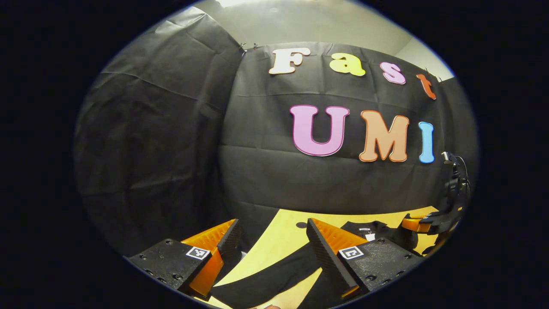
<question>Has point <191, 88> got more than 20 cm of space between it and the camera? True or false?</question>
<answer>True.</answer>
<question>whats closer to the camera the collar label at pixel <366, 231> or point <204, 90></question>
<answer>collar label at pixel <366, 231></answer>
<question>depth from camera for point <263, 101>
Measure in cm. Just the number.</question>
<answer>76.0</answer>
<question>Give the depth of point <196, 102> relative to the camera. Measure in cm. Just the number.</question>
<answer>51.4</answer>
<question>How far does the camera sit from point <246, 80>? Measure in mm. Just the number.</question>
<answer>796</answer>
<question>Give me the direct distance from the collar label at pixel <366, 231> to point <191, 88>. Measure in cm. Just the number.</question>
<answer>100.5</answer>
